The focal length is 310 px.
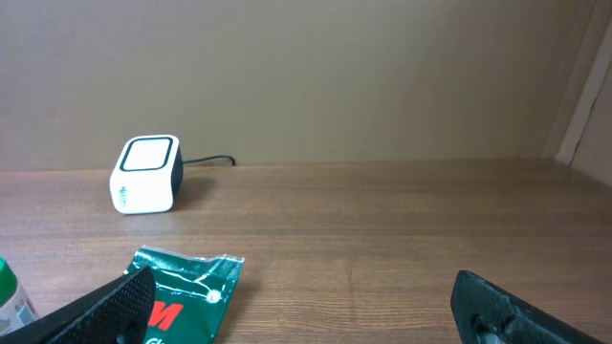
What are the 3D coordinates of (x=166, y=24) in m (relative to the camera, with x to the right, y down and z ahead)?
(-0.229, -0.246, 0.517)

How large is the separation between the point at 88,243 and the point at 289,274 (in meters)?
0.280

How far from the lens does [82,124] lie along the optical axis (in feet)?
1.940

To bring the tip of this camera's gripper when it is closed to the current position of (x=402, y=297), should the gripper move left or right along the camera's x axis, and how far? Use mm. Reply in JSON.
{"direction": "right", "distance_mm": 103}

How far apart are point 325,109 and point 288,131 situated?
3.28 inches

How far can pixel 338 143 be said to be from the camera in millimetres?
617

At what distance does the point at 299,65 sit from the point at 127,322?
1.714 feet

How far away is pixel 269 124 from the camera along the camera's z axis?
0.598m

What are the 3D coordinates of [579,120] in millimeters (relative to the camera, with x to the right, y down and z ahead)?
(528, -96, 588)

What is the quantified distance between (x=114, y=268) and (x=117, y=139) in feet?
1.083

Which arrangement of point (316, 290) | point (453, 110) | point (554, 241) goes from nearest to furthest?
point (316, 290)
point (554, 241)
point (453, 110)

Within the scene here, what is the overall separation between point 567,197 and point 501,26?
12.03 inches

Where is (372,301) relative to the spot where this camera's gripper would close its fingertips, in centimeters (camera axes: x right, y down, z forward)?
(7.1, 10.0, 22.3)

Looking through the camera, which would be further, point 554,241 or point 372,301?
point 554,241

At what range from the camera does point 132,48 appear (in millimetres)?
532

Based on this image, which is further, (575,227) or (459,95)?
(459,95)

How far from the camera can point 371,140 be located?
0.616 meters

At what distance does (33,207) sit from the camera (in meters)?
0.499

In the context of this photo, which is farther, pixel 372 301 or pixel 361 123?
pixel 361 123

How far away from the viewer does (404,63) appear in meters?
0.552

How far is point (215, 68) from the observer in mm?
550

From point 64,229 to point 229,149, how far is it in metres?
0.293

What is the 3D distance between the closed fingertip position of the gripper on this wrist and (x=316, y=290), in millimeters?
256

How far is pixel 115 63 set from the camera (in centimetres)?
54.3

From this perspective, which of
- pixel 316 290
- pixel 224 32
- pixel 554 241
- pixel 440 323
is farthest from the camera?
pixel 224 32

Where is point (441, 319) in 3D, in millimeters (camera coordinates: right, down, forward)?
(133, 144, 297)

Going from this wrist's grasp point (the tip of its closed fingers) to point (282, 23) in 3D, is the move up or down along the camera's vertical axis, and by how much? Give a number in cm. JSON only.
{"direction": "up", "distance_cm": 28.3}
